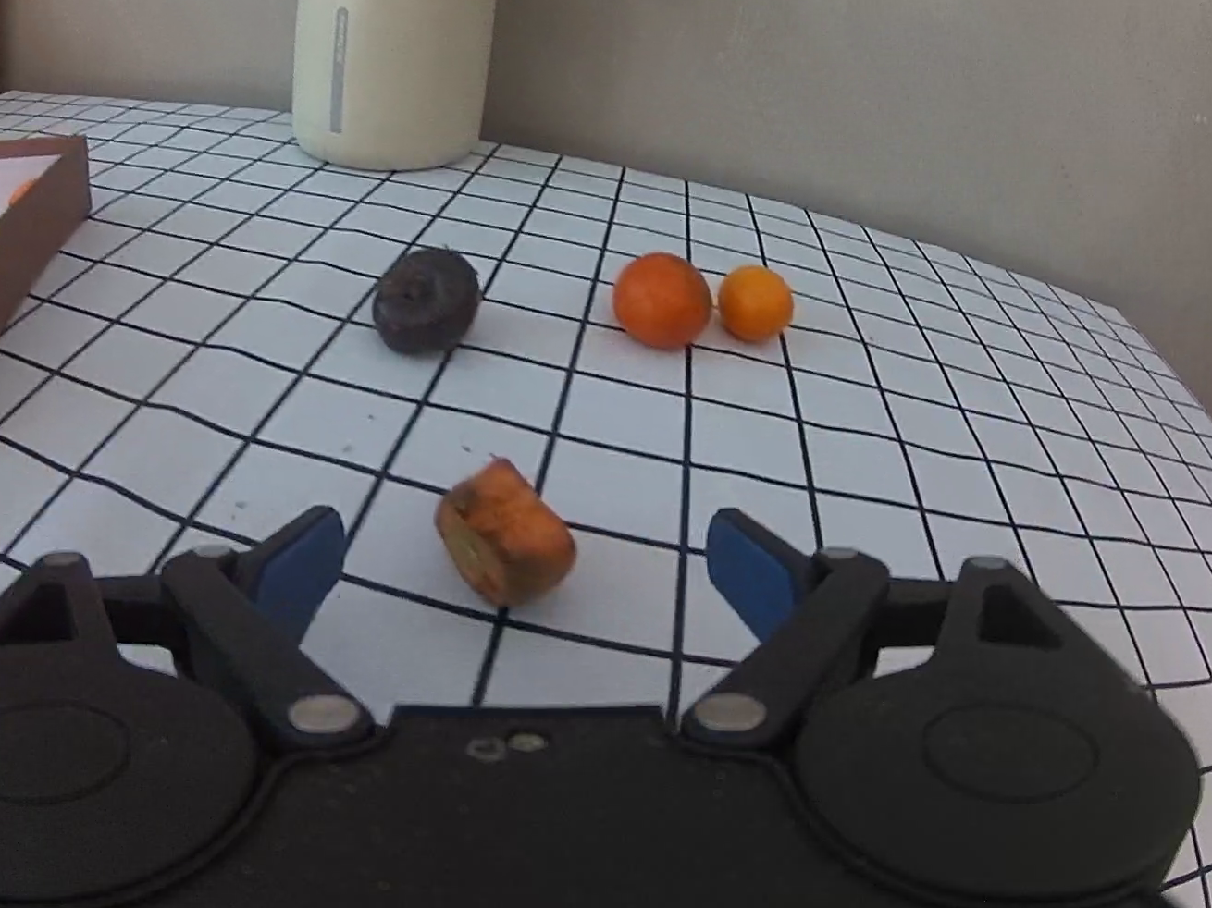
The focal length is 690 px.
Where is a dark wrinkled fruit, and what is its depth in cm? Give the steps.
Location: (426, 303)
Opposite edges: (373, 301), (479, 301)
Span in pixels = 479 − 373 = 106 px
Actual span ≈ 4.1 cm
Distance = focal length × actual span / span in pixels = 690 × 4.1 / 106 = 26.7 cm
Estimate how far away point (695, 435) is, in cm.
24.8
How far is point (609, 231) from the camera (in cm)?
39.7
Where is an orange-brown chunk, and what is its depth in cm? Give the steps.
Location: (513, 549)
Opposite edges: (466, 481), (543, 593)
Span in pixels = √((543 − 466)² + (593 − 481)²) = 136 px
Actual span ≈ 3.4 cm
Distance = focal length × actual span / span in pixels = 690 × 3.4 / 136 = 17.2 cm
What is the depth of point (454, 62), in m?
0.41
